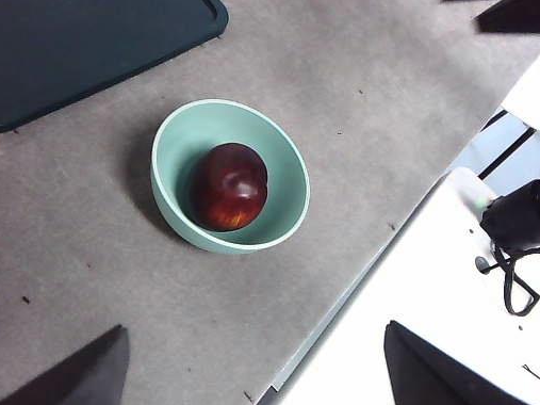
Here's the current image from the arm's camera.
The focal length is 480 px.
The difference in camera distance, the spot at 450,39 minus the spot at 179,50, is 23.5 centimeters.
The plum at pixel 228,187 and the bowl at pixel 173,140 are 6.0 centimeters apart.
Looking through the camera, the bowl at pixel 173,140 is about 36.2 centimeters away.
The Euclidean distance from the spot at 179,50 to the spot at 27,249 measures 22.2 centimeters.
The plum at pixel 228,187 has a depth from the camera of 33.9 centimeters.
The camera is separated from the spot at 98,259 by 32.7 centimeters.
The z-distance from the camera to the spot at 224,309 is 35.3 centimeters.
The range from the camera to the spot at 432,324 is 43.6 centimeters.
